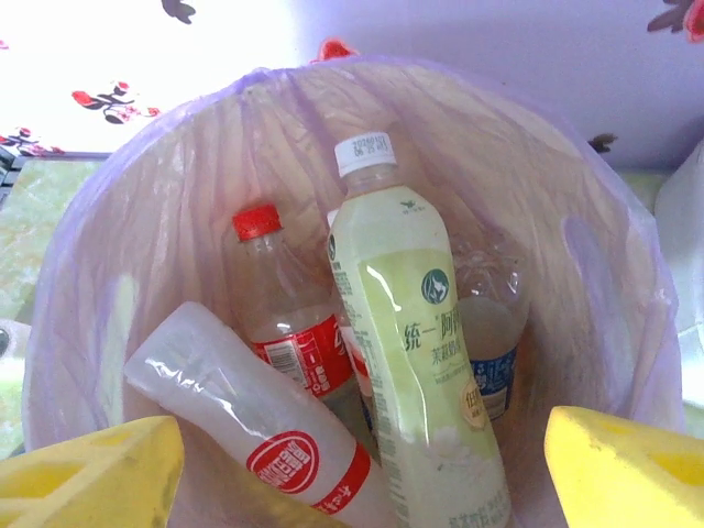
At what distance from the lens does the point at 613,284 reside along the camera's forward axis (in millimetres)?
184

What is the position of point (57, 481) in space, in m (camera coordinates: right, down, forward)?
(-0.050, 0.037, 0.071)

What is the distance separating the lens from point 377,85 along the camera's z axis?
23.4cm

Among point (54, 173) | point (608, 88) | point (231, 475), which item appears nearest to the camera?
point (231, 475)

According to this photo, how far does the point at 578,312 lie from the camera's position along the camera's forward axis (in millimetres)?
222

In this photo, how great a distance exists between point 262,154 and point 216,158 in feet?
0.094

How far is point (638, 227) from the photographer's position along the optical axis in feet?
0.543

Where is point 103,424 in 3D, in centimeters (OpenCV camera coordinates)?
(-11.6, 7.3, 19.5)

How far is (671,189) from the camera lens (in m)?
0.435

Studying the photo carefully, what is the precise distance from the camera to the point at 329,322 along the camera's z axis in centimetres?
28.2

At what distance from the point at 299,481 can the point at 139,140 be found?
0.654 ft

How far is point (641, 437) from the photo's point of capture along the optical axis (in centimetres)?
7.3

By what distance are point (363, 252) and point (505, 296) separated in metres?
0.104

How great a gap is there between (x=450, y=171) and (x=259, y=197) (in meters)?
0.124

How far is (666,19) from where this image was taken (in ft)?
1.127

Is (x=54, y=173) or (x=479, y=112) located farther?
(x=54, y=173)

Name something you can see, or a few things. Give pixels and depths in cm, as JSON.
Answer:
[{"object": "red-capped bottle", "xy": [287, 309], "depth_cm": 28.0}, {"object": "pale green bottle", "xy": [413, 342], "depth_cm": 20.9}]

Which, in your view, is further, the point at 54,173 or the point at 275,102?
the point at 54,173
